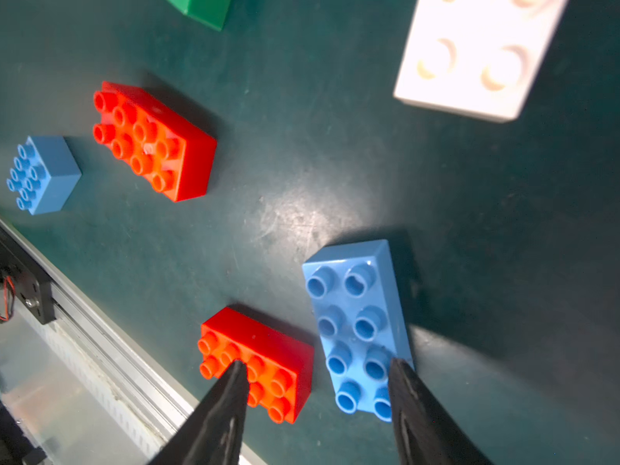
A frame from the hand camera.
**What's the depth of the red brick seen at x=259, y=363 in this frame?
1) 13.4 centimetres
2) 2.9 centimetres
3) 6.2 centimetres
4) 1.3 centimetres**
1)

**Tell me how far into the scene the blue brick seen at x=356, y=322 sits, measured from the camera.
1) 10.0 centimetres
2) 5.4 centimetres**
1)

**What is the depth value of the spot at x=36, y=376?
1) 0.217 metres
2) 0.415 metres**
2)

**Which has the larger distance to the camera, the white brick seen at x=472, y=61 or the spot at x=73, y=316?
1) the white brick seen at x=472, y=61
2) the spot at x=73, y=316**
2)

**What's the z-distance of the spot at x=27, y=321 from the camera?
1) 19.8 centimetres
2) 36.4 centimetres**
2)

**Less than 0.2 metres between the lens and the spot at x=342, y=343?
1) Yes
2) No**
1)

